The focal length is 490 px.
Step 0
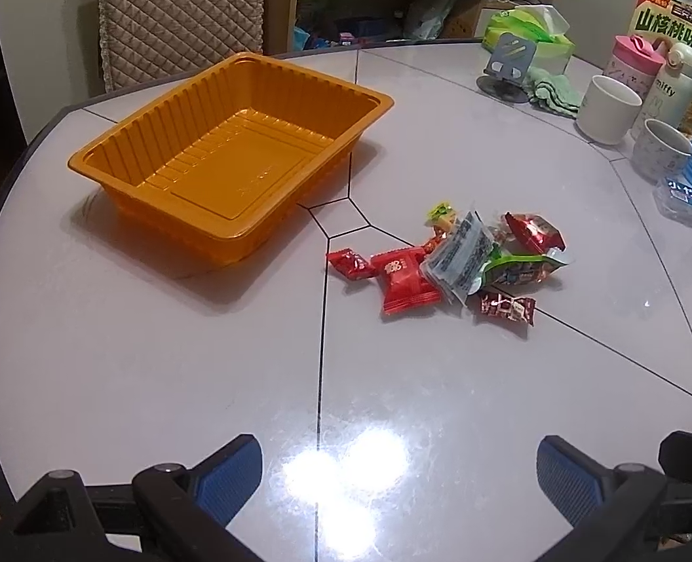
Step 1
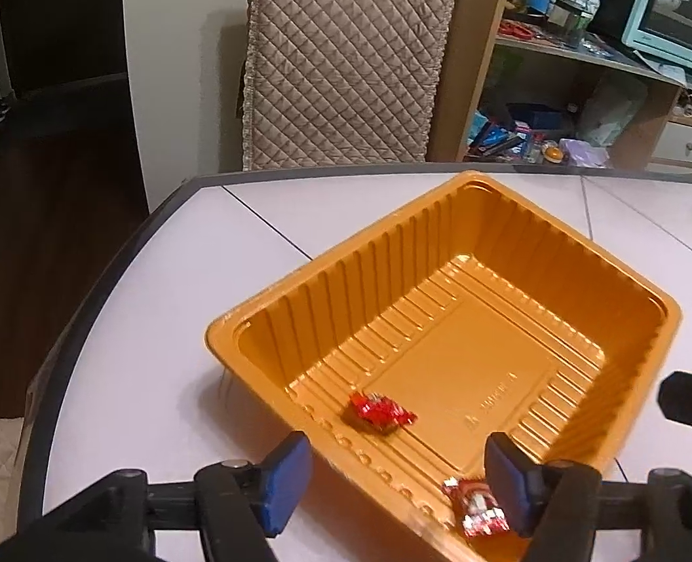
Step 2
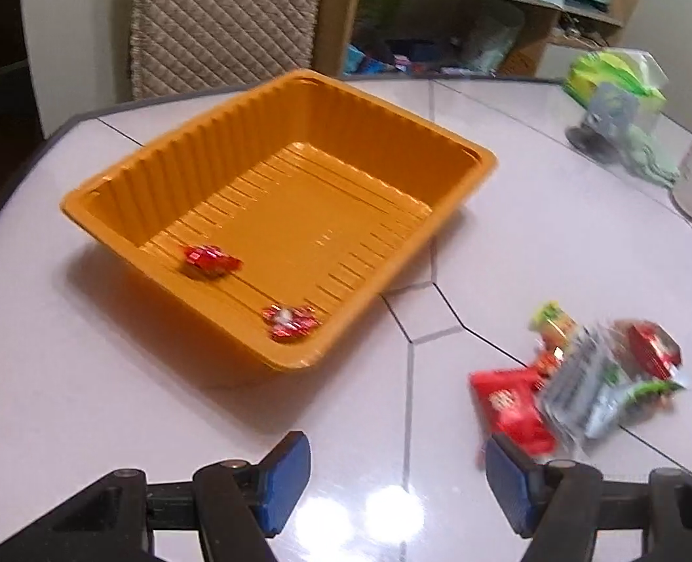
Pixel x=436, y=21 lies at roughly 140.5 cm from the camera.
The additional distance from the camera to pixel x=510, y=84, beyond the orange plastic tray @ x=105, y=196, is 37.4 cm.
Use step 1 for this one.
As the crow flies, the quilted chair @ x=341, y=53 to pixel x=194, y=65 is 43.7 cm.
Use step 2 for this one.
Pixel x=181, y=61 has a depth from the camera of 101.0 cm.
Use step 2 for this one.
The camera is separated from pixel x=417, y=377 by 31.8 cm.
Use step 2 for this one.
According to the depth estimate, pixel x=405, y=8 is 134.6 cm from the camera.
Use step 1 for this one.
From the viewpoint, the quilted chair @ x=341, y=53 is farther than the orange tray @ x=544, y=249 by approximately 59.2 cm.
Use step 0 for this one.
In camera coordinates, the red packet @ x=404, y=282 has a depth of 39.2 cm.
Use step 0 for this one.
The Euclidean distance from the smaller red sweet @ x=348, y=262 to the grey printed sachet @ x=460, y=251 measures 9.5 cm.
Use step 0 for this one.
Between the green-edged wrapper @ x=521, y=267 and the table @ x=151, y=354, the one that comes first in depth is the table.
